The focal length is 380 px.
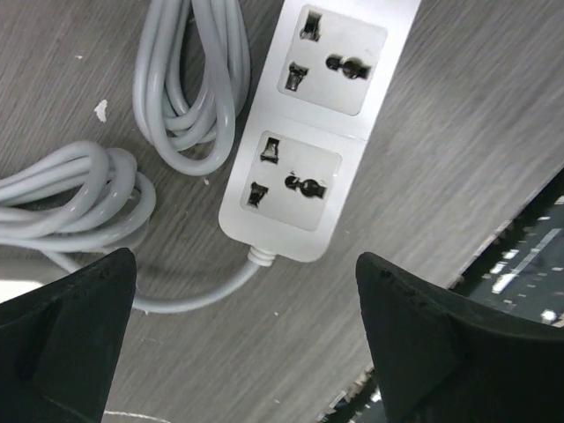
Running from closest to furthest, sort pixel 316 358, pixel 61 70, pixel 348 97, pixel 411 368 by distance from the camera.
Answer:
1. pixel 411 368
2. pixel 348 97
3. pixel 61 70
4. pixel 316 358

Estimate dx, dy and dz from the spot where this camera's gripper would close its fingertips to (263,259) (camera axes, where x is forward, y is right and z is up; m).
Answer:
(0.030, 0.006, -0.004)

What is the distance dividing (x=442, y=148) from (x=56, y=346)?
0.566 feet

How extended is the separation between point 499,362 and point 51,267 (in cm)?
20.7

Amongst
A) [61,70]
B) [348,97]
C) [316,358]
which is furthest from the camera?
[316,358]

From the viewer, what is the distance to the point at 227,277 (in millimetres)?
198

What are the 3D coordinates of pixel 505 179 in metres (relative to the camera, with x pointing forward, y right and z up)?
(0.186, 0.104, 0.015)

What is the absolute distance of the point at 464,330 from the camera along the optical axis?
0.255 feet

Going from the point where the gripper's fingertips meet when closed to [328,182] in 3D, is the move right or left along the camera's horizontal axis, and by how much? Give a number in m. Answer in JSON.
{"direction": "right", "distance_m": 0.033}

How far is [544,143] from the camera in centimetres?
18.2

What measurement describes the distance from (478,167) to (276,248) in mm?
103

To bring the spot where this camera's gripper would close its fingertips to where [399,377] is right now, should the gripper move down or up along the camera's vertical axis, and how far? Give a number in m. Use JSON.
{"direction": "down", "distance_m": 0.028}

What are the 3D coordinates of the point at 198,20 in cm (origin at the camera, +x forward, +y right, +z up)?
(14.8, -3.3, 7.5)

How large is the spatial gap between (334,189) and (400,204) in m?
0.048

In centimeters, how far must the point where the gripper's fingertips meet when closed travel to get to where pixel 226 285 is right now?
4.3

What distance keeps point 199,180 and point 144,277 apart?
61 millimetres

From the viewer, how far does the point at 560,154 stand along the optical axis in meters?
0.184

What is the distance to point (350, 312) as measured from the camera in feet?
0.657

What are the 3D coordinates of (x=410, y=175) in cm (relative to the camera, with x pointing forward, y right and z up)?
(18.6, 6.0, 1.7)

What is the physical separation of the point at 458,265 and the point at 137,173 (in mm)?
160

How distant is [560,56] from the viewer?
175 mm

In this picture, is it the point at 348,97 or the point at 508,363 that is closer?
the point at 508,363

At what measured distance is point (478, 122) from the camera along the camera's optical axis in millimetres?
181

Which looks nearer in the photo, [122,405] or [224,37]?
[224,37]

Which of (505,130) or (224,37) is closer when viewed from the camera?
(224,37)

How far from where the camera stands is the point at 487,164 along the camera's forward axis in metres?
0.185

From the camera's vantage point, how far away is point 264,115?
152mm
